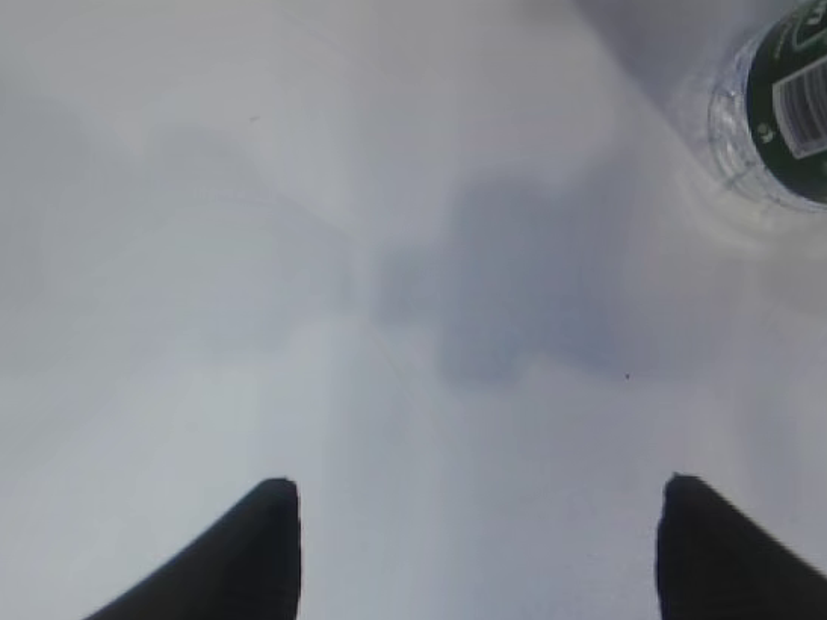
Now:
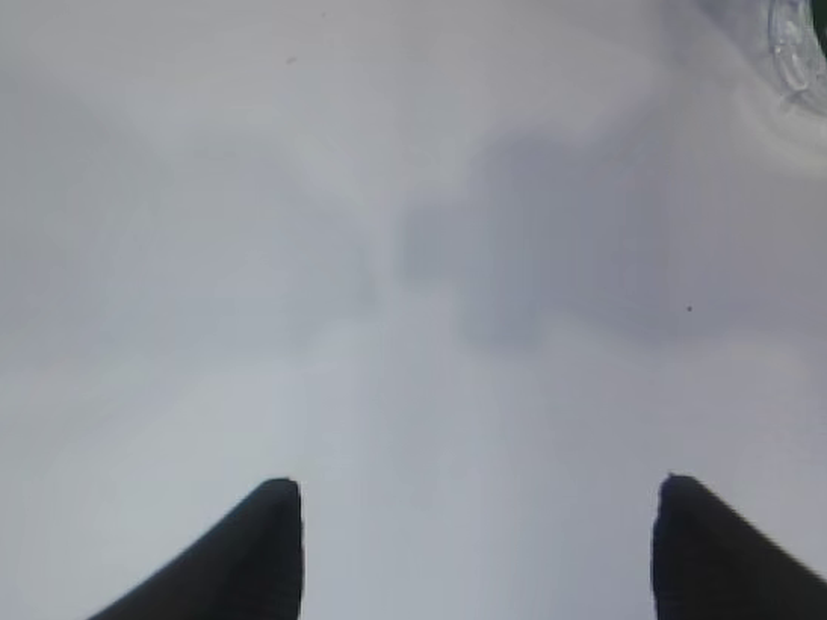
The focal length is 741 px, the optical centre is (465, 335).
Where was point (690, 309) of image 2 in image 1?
[625, 375]
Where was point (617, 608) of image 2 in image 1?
out of view
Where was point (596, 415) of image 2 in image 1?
[531, 474]
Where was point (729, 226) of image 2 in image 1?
[665, 298]
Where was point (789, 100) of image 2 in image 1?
[725, 186]
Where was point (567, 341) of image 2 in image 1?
[507, 400]
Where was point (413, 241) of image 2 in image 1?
[361, 294]
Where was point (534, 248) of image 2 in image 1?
[479, 308]
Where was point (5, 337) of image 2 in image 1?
out of view
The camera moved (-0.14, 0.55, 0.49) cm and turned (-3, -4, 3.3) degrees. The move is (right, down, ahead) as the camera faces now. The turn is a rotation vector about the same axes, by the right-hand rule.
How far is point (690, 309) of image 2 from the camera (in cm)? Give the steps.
In image 1: (625, 375)
Lens distortion: small
Corrected for the turn = (625, 375) rotated by (3, 4, -3.3) degrees = (681, 326)
Parallax in y = 326 - 309 = 17 px
Pixels from centre = 326 - 335 = -9 px
Depth = (focal length * move down - pixels from centre * move ahead) / parallax = (741 * 0.55 - (-9) * 0.49) / 17 = (407.55 - (-4.41)) / 17 = 411.96 / 17 = 24.2 cm
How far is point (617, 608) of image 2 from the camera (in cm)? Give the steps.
In image 1: out of view, so can't triangulate
Depth ≈ 24.5 cm
